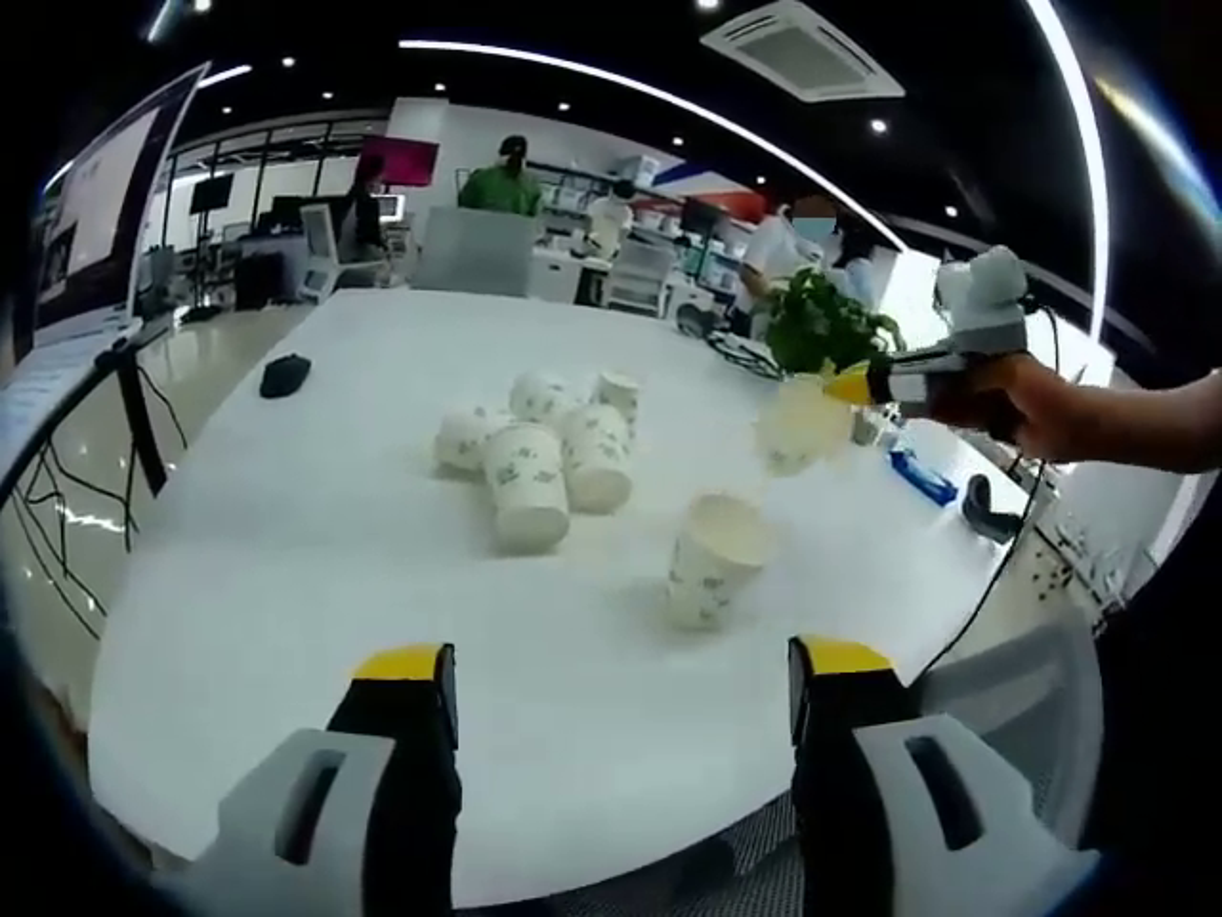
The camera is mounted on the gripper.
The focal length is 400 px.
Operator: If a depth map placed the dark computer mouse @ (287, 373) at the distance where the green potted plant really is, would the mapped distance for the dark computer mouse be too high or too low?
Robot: too high
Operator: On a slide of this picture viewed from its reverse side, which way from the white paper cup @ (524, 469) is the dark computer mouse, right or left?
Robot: right
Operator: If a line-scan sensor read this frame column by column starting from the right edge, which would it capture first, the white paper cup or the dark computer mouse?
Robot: the white paper cup
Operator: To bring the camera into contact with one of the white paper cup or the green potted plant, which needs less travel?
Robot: the white paper cup
